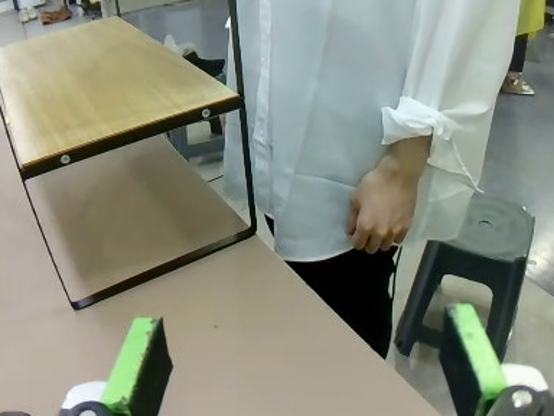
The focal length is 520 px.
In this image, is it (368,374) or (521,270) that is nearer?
(368,374)

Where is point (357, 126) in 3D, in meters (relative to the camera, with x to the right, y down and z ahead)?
(0.101, -0.102, 0.646)

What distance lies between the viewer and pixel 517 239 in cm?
120.1

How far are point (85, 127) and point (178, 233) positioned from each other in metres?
0.184

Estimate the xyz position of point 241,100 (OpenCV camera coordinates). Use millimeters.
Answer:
(-33, -98, 468)

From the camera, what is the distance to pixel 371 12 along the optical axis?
0.556 metres

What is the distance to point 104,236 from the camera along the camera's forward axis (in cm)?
57.2

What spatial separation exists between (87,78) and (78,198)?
0.172 metres

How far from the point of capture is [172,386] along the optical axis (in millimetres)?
408

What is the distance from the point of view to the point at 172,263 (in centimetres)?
52.3

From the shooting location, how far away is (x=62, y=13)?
5.285m

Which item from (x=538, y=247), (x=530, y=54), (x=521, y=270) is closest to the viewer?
(x=521, y=270)

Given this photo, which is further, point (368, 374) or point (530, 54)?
point (530, 54)

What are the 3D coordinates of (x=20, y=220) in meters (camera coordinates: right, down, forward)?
(-0.320, 0.019, 0.597)

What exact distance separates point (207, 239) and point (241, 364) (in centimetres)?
17.5

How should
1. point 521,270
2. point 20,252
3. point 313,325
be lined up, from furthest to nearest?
point 521,270 > point 20,252 > point 313,325

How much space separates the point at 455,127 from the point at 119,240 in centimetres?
40.1

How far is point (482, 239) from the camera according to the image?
1.207m

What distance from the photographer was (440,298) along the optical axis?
1.495m

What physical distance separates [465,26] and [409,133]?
139mm

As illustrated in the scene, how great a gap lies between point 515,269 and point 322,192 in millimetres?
700

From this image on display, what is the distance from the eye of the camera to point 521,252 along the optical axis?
115.8cm
